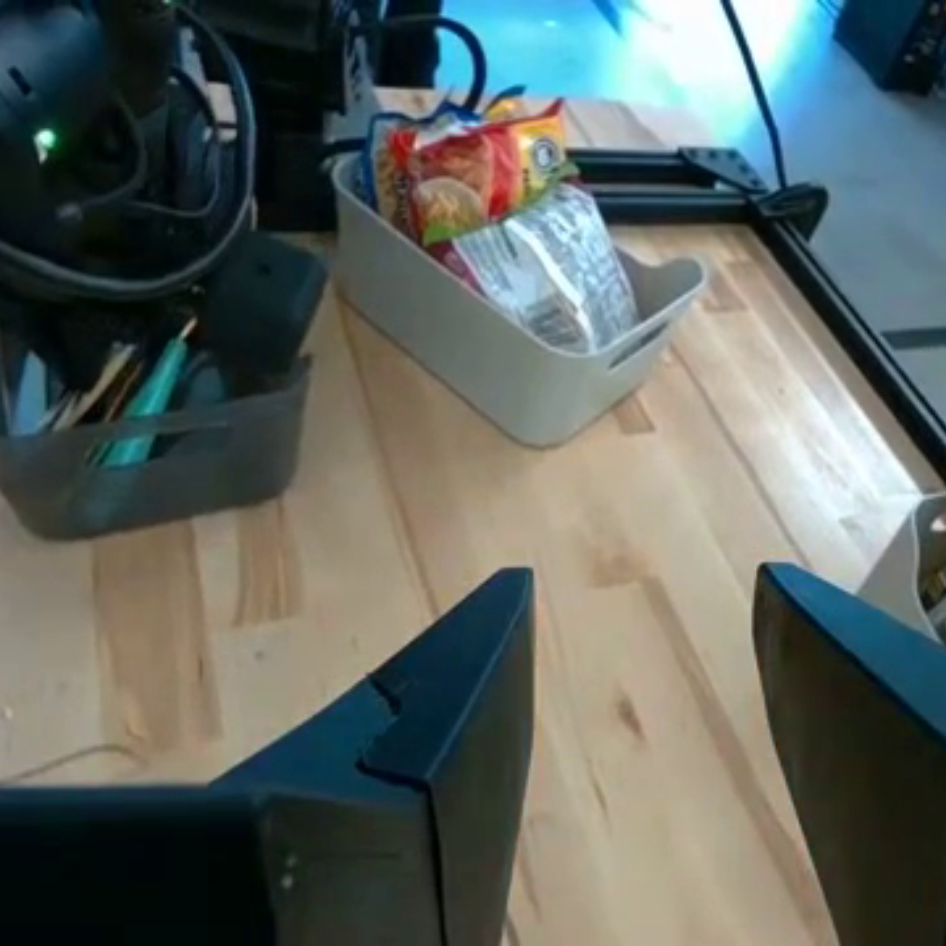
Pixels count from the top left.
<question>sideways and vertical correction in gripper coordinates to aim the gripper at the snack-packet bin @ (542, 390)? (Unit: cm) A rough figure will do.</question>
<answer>left: 3, then down: 6</answer>
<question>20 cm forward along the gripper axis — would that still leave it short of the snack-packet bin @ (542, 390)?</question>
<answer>yes</answer>
